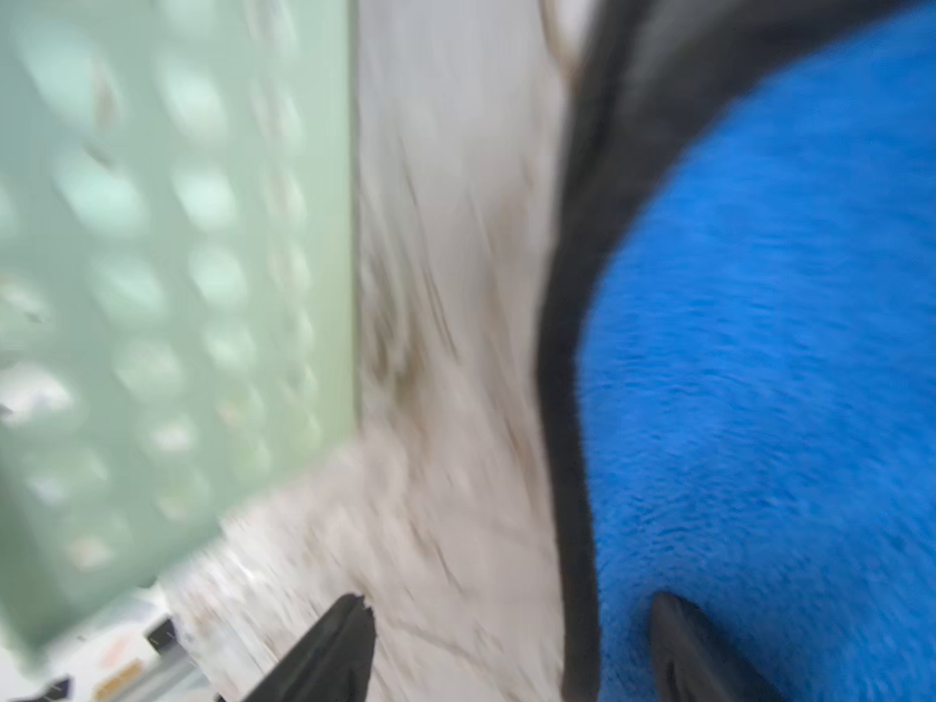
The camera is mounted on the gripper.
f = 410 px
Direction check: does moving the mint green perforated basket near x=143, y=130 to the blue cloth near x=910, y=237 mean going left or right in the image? right
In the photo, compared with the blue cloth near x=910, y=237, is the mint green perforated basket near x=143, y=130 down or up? up
